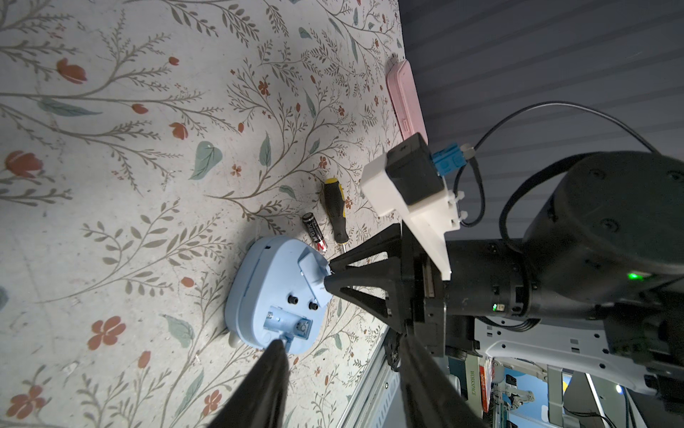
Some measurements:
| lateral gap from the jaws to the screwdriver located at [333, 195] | Left by 0.4 inches |
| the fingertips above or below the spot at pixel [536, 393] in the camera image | Above |
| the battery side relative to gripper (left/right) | Left |
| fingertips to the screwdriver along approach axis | 8.1 inches |
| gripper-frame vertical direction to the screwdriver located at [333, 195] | Down |
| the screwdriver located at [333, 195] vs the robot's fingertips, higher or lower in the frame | Higher |
